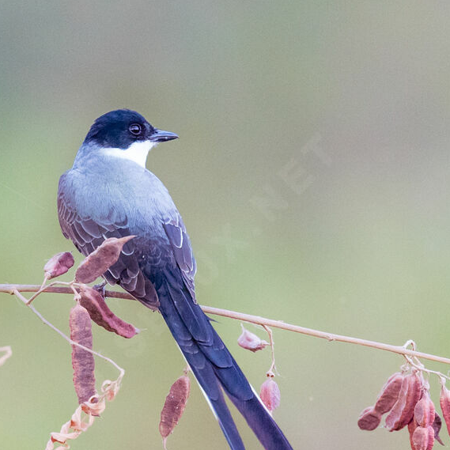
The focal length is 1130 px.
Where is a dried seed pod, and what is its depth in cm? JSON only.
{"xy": [81, 354], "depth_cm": 46.3}
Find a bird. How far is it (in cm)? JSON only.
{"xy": [171, 284], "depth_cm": 55.2}
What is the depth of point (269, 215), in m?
0.817
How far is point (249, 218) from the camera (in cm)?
82.1
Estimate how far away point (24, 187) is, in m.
0.793
